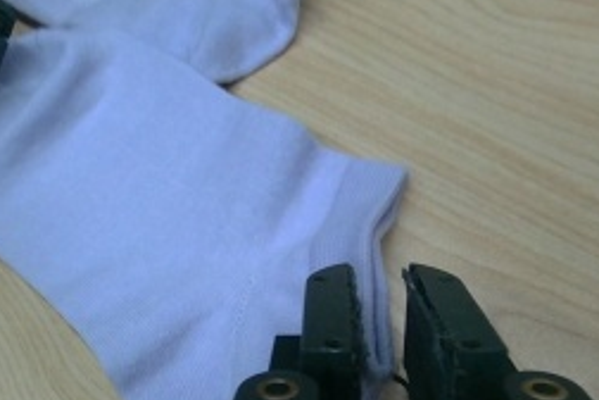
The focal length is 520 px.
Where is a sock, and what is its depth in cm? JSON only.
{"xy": [162, 201], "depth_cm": 14.8}
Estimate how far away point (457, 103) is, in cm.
15.4
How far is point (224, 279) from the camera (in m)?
0.126
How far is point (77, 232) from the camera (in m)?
0.154
